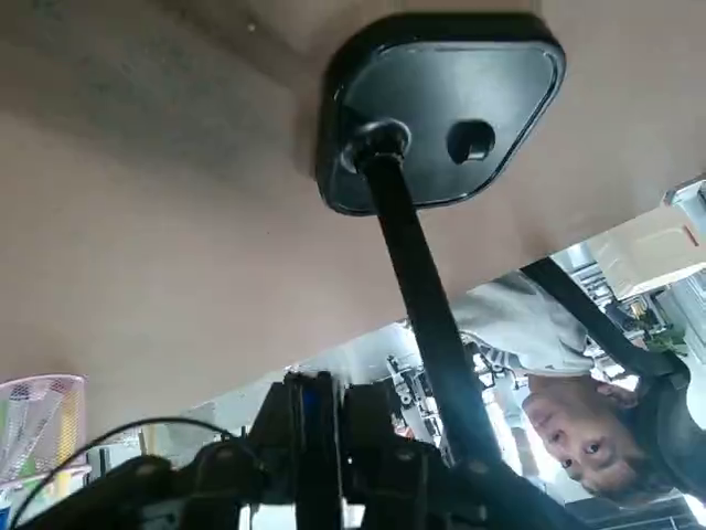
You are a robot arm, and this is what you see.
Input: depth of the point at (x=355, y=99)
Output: About 19.2 centimetres from the camera.
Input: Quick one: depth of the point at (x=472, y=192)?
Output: About 29.4 centimetres.
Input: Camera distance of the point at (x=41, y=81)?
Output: About 15.8 centimetres.
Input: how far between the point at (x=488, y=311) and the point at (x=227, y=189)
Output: 57.7 centimetres
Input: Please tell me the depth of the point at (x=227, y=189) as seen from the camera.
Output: I'd estimate 24.8 centimetres.
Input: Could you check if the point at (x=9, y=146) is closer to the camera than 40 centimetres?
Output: yes
